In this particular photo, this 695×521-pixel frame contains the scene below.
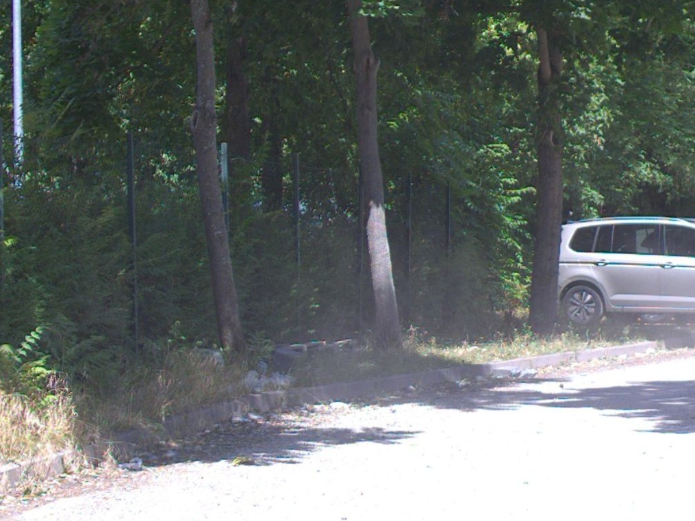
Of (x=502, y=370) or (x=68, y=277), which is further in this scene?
(x=502, y=370)

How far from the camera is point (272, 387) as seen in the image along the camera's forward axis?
1815 centimetres

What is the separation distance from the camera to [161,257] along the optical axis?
18837mm

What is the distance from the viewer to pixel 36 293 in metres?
16.0

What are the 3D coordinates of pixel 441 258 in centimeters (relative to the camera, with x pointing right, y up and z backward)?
(124, 2, -3093)

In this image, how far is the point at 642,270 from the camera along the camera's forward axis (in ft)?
115

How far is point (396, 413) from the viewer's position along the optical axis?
59.0 feet

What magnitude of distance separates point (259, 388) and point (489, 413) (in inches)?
69.8

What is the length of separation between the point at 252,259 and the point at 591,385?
11.1 feet

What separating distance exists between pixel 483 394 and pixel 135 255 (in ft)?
11.7

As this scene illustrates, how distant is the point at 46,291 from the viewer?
1599 centimetres

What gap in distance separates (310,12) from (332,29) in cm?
202

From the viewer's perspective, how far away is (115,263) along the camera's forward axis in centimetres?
1770

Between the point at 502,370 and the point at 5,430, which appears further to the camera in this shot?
the point at 502,370

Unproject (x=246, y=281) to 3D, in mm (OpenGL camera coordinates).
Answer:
(-816, -167, -19067)

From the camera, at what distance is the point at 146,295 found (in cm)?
1862

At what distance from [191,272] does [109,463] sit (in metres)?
5.62

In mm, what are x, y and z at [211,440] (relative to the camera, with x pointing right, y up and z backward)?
(-916, -1212, -15932)

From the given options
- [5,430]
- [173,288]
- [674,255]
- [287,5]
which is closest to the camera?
[5,430]

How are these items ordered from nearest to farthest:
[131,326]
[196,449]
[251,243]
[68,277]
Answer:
[196,449], [68,277], [131,326], [251,243]

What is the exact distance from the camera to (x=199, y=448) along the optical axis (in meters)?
15.4

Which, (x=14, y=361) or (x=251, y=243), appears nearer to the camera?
(x=14, y=361)

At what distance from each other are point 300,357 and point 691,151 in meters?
19.7
